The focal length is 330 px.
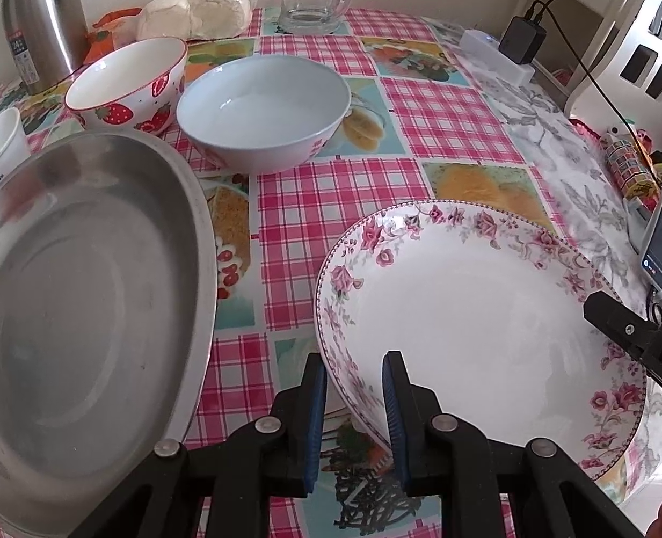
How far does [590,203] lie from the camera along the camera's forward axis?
0.265m

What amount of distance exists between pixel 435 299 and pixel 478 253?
1.67 inches

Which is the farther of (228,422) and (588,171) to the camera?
(588,171)

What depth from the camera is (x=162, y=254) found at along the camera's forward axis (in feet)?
0.522

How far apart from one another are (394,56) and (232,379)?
38.6 cm

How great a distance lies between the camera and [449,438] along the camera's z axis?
6.8cm

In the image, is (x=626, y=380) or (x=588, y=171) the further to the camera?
(x=588, y=171)

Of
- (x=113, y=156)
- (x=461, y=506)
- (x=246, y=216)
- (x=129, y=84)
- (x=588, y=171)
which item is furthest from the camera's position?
(x=588, y=171)

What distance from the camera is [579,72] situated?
13.45 inches

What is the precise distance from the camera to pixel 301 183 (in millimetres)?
230

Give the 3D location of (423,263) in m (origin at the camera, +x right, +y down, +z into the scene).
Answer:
(0.051, -0.003, 0.177)

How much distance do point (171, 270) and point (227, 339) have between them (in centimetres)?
5.0

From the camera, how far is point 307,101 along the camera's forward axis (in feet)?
0.732

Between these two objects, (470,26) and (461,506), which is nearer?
(461,506)

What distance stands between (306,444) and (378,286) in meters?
0.103

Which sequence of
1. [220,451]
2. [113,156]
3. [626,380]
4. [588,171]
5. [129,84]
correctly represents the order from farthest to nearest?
1. [588,171]
2. [129,84]
3. [113,156]
4. [626,380]
5. [220,451]

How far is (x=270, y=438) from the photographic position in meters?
0.070

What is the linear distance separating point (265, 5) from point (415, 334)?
0.560 meters

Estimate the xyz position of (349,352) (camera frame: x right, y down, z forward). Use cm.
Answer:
(0.8, 3.6, 14.0)

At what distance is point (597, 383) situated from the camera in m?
0.125

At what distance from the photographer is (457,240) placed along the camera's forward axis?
0.182 m

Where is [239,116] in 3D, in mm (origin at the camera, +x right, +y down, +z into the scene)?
(-69, -112, 219)

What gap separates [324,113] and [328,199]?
0.203 ft
